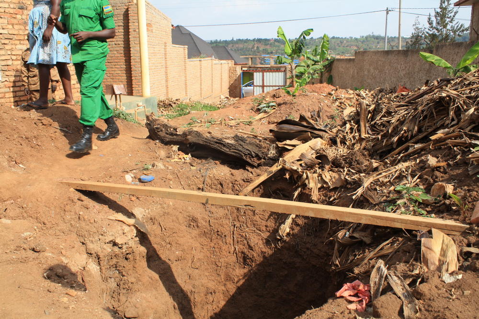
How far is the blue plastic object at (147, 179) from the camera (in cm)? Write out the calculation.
Endpoints: (138, 178), (154, 178)
Physical size ≈ 17.7 cm
Apparent size = 154 - 138 = 16 px
Focal length ≈ 340 px
Depth = focal length × physical size / apparent size = 340 × 17.7 / 16 = 376.1 cm
